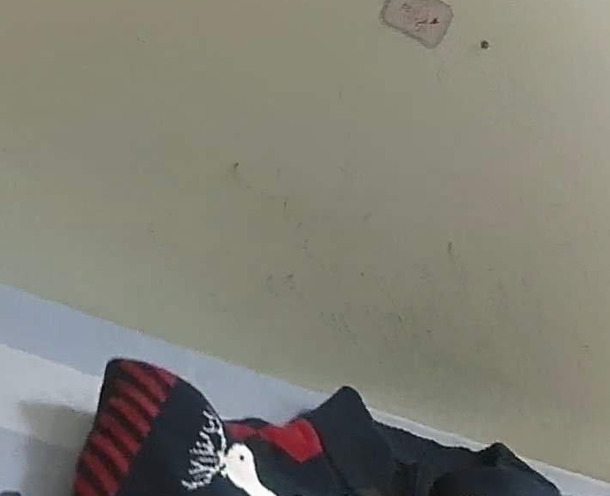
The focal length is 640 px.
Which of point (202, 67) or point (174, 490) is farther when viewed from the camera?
point (202, 67)

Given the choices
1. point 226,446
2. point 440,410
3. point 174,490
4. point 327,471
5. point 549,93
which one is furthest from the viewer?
point 440,410

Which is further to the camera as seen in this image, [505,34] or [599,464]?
[599,464]

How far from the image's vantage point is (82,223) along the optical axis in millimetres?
330

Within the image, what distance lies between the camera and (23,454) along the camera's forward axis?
229 mm

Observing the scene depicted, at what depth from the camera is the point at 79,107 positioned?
12.12 inches

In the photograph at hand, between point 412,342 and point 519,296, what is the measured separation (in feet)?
0.237

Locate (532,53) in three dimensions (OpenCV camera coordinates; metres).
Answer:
(0.125, -0.107, 0.326)

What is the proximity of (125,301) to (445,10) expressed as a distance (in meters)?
0.233

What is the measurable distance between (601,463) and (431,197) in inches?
10.26

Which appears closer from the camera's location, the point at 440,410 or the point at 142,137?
the point at 142,137

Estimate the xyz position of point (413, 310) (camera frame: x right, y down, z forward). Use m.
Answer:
(0.063, 0.035, 0.373)

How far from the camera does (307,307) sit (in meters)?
0.365

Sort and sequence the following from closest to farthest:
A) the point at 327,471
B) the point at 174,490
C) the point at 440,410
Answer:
1. the point at 174,490
2. the point at 327,471
3. the point at 440,410

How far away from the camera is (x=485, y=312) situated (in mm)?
379

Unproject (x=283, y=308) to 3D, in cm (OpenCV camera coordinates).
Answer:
(-1.2, 3.4, 36.3)

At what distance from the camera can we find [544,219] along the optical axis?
36.1 centimetres

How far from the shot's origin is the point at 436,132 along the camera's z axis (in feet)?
1.103

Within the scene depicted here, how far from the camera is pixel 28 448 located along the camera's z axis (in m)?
0.233

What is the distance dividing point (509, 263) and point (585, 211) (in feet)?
0.190

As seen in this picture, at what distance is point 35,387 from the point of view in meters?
0.270

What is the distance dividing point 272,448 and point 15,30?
240 mm

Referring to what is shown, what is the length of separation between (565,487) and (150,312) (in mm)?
305
